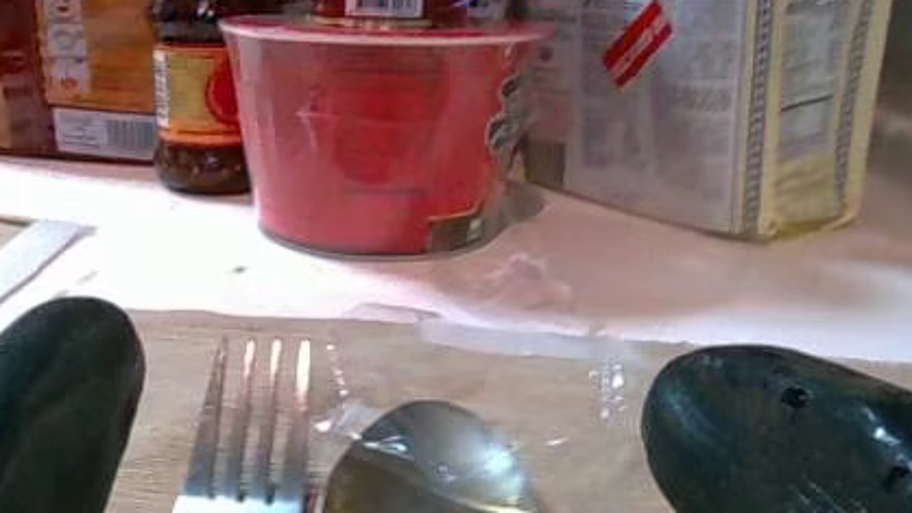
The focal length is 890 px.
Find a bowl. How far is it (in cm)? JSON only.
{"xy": [380, 134], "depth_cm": 32.6}
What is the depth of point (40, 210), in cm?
40.8
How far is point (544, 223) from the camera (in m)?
0.401
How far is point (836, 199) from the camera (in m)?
0.385
